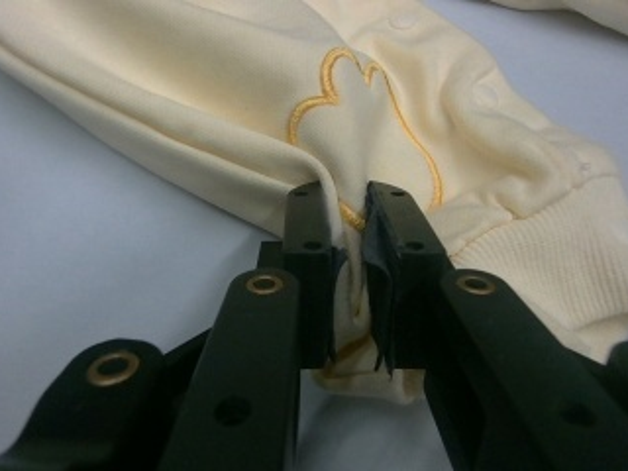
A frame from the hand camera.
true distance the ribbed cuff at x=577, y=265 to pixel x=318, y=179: 0.06 meters
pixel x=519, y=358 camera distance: 0.06 meters
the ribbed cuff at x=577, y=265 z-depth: 0.10 meters
